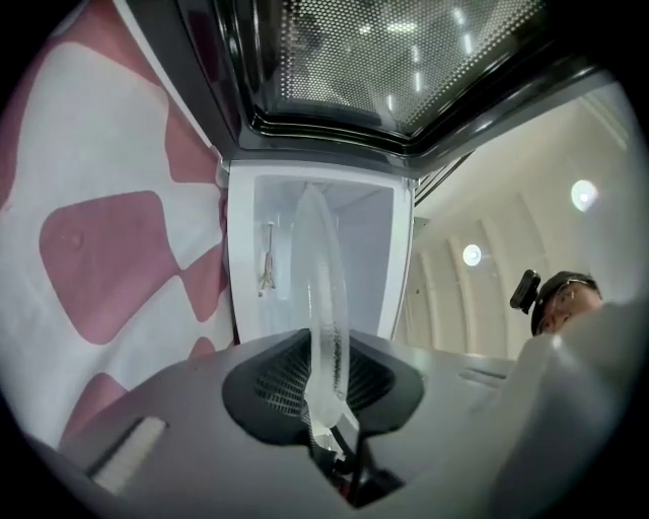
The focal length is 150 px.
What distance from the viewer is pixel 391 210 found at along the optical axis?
196 mm

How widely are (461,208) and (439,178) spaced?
1.40 m

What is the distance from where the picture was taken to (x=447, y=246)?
4.41 meters

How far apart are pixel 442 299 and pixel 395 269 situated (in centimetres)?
597.2

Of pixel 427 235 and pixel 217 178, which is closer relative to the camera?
pixel 217 178

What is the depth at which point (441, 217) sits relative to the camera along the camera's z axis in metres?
3.71

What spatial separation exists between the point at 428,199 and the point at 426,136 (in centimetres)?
424.1

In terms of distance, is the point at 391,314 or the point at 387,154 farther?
the point at 391,314

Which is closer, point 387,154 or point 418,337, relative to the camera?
point 387,154

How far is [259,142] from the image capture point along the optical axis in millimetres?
114

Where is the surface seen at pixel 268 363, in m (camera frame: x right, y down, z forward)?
(-0.027, 0.053, 0.067)

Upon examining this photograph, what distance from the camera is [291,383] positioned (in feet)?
0.28

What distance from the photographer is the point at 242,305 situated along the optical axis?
175 millimetres

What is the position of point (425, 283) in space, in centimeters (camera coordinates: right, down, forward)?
(390.1, 91.9, 512.6)

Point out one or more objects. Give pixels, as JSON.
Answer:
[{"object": "plate", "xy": [323, 293]}]

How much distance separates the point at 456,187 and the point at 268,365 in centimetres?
427.6

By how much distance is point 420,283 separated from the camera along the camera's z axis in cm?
532.1

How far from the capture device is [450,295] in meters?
4.14
